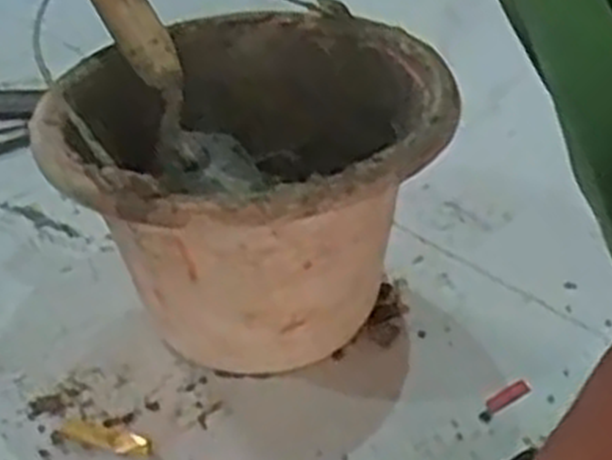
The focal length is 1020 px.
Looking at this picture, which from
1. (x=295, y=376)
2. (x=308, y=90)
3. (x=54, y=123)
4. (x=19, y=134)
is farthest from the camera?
(x=19, y=134)

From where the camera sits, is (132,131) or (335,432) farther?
(132,131)

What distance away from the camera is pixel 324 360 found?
665 mm

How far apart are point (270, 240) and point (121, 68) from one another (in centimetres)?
18.4

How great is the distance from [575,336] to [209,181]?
0.26 metres

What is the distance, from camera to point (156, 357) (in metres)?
0.67

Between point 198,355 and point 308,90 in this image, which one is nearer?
point 198,355

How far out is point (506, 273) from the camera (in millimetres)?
745

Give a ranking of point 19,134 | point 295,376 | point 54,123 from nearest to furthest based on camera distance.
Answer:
point 54,123, point 295,376, point 19,134

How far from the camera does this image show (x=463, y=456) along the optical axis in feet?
1.94

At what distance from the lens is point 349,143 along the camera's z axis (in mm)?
748

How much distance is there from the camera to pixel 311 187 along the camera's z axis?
1.735ft

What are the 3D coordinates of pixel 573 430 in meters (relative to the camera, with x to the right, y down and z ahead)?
(0.077, 0.058, 0.305)

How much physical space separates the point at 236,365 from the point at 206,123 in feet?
0.56

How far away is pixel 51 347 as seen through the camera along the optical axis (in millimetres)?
671

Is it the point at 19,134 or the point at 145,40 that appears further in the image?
the point at 19,134

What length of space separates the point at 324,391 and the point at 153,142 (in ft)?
0.66

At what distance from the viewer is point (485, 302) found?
72.0cm

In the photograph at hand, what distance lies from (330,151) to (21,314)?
24.9 cm

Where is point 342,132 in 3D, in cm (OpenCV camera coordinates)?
(2.7, -7.1, 74.5)

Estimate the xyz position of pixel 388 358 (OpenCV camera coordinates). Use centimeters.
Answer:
(5.2, 8.2, 66.6)

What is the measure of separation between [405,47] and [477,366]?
21.1cm

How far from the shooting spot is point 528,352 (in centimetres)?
67.1
